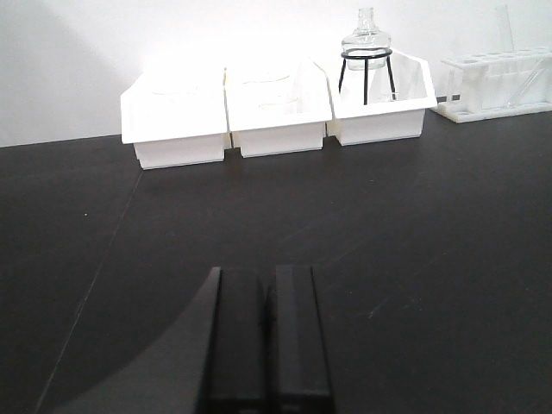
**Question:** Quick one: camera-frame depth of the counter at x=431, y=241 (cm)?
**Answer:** around 41.2 cm

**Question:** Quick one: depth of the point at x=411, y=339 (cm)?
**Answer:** around 30.6 cm

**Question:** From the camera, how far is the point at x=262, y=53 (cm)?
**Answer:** around 79.1 cm

